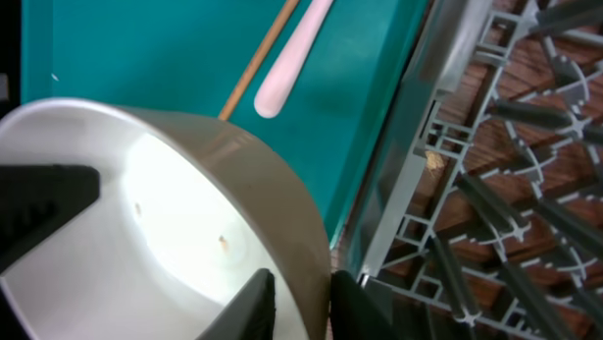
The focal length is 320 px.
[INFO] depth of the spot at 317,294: 3.2 inches.
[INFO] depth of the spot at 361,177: 9.4 inches.
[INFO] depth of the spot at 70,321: 4.9 inches.
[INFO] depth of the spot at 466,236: 9.0 inches.
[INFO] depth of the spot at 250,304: 2.8 inches.
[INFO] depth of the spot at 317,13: 8.5 inches.
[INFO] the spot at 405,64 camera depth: 8.4 inches.
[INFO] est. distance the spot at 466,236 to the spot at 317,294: 7.4 inches.
